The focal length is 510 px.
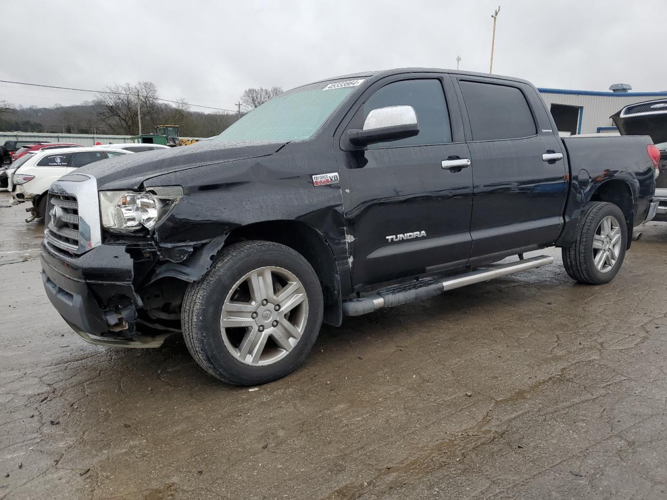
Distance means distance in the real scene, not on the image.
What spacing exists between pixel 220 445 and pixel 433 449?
3.39 feet

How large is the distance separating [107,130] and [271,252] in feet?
244

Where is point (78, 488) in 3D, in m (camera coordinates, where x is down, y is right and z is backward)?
(1.02, -1.09, -2.18)

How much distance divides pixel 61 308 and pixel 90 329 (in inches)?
12.9

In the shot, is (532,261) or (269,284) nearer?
(269,284)

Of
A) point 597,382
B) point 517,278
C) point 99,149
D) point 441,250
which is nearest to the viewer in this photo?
point 597,382

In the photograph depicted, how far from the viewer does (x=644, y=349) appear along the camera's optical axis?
3.57m

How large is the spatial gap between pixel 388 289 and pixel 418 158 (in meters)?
0.95

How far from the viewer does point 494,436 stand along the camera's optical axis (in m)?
2.51

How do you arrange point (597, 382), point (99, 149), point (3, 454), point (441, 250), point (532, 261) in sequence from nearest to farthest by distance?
point (3, 454)
point (597, 382)
point (441, 250)
point (532, 261)
point (99, 149)

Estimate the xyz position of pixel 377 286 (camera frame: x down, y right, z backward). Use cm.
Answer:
(26, 31, -359)

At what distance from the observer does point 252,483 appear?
86.6 inches

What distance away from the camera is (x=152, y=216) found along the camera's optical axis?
8.86ft

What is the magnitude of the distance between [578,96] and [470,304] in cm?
2709

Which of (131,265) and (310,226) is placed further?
(310,226)

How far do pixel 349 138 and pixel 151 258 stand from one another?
144 centimetres

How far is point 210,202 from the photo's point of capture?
2.80 m

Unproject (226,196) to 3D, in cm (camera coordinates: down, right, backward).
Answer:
(-30, -60, -285)

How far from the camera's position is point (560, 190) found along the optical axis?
179 inches

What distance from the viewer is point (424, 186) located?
3.60 m

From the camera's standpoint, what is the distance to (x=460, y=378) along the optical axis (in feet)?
10.4

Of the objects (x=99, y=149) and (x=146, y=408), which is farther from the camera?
(x=99, y=149)

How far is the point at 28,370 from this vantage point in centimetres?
343
